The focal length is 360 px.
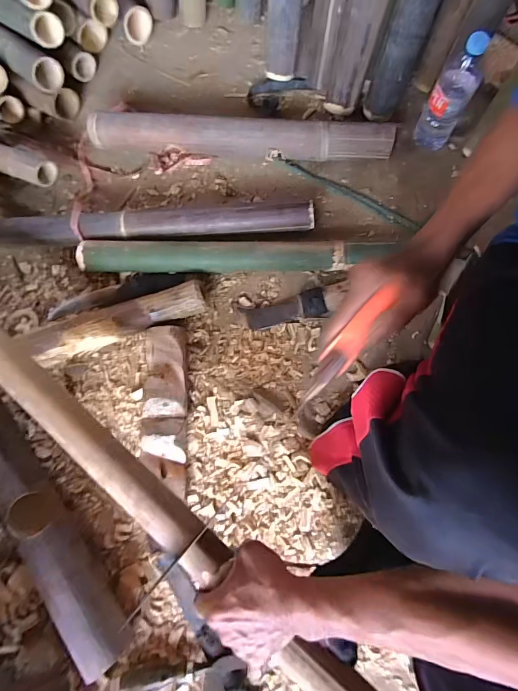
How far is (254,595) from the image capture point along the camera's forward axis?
1.392 ft

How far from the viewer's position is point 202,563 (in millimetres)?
475

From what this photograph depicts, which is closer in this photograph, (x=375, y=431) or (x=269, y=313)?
(x=375, y=431)

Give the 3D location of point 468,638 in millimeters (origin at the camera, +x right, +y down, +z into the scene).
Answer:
(164, 223, 298)

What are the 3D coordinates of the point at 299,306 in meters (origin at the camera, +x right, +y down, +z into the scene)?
(0.079, -0.078, 0.665)

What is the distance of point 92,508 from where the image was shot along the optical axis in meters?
0.671

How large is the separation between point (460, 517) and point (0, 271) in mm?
884

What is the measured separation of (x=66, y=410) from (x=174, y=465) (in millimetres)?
210

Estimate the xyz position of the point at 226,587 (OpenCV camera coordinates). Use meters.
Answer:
(-0.032, 0.263, 0.443)

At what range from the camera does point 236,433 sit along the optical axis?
0.662 meters

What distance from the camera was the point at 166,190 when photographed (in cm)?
75.0

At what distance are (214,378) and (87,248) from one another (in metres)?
0.337

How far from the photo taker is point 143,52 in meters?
0.799

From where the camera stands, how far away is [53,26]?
0.679 metres

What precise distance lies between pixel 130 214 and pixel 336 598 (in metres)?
0.657

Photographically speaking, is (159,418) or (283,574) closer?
(283,574)

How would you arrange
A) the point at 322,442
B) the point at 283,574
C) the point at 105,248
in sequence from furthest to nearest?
the point at 105,248 > the point at 322,442 > the point at 283,574

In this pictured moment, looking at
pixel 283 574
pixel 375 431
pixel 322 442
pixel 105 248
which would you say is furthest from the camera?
pixel 105 248

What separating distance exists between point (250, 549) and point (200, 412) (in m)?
0.265

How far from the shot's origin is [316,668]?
1.461ft

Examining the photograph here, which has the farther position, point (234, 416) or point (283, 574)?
point (234, 416)

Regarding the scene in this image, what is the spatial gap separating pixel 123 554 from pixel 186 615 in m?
0.136

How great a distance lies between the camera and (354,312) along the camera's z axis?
365 mm
